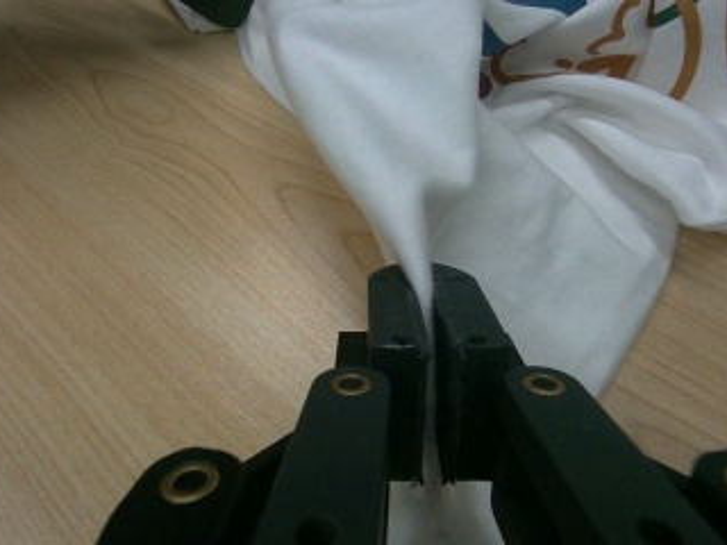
> Does the point at (419, 298) lie farther from the camera than the white T-shirt located at (530, 194)? Yes or no?
No
> 30 cm: is the point at (303, 380) farther than that from the camera? Yes or no?
No
> Please estimate how far the white T-shirt located at (530, 194) lies from the point at (148, 71).
14.8 cm
> Tell me the distance between the camera and the point at (148, 71).
18.8 cm
